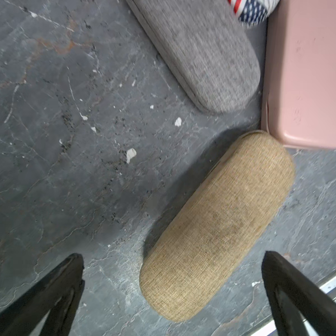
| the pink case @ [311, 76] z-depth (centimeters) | 14.8 |
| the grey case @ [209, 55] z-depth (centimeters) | 13.9 |
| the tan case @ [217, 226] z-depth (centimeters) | 14.4 |
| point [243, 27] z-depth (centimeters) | 17.4 |
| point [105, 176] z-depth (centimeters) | 17.2 |
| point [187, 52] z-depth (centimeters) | 13.9 |
